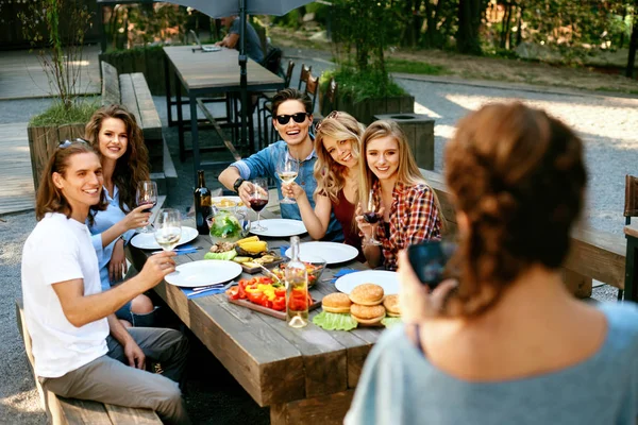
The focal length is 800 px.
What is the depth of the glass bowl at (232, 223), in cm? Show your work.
Opposite edges: (208, 224), (250, 224)
True size: about 20.7 cm
Apparent size = 250 - 208 = 42 px
Distance = focal length * true size / apparent size = 800 * 20.7 / 42 = 394.3 cm
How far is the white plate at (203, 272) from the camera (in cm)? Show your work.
Opposite edges: (164, 280), (242, 267)
True size: about 34.5 cm
Apparent size = sqrt((242 - 164)^2 + (280 - 267)^2) = 79 px
Distance = focal length * true size / apparent size = 800 * 34.5 / 79 = 349.4 cm
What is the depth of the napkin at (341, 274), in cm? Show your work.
Opposite edges: (331, 282), (358, 269)
True size: about 12.6 cm
Apparent size = sqrt((358 - 331)^2 + (282 - 269)^2) = 30 px
Distance = focal length * true size / apparent size = 800 * 12.6 / 30 = 336.0 cm
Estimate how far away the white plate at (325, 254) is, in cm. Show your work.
Opposite edges: (299, 252), (358, 255)
True size: about 27.5 cm
Apparent size = sqrt((358 - 299)^2 + (255 - 252)^2) = 59 px
Distance = focal length * true size / apparent size = 800 * 27.5 / 59 = 372.9 cm
